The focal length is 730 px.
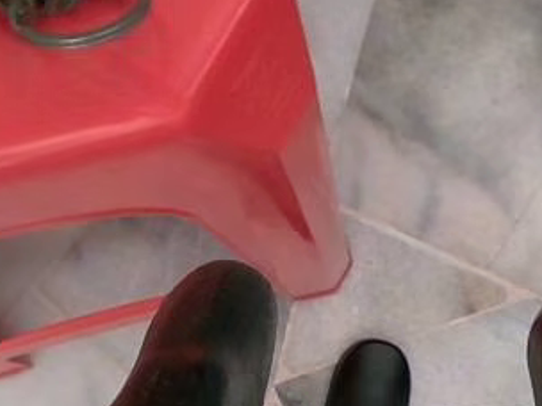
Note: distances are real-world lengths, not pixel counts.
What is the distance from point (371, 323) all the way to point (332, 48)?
255mm

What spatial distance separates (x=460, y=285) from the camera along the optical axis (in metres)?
0.64

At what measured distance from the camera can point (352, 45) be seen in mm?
686

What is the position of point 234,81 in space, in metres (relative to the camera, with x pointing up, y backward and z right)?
(0.034, -0.215, -0.010)

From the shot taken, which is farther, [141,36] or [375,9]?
[375,9]

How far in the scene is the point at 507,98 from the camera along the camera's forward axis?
67.2 cm

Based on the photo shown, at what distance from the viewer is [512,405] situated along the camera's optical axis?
62.4 cm

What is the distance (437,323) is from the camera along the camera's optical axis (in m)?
0.64

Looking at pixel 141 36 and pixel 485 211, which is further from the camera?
pixel 485 211

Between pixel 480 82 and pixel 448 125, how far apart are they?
52 millimetres

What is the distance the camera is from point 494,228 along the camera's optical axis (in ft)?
2.13

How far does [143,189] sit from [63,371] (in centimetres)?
44.4

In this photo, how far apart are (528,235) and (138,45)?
52.8 cm

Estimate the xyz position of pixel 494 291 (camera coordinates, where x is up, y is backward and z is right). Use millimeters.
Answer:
(-80, -641, 203)

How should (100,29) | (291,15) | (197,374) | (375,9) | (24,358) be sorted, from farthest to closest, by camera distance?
(375,9), (24,358), (291,15), (100,29), (197,374)

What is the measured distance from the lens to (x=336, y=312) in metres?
0.64

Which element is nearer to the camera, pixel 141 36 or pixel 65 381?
pixel 141 36

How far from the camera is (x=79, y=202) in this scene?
0.24 meters

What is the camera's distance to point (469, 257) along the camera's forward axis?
0.65 meters

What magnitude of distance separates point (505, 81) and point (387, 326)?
0.837 ft

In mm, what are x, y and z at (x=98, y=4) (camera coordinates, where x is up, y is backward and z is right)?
(52, -204, -45)

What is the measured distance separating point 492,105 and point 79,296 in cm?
41.2

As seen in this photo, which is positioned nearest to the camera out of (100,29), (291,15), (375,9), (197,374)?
(197,374)
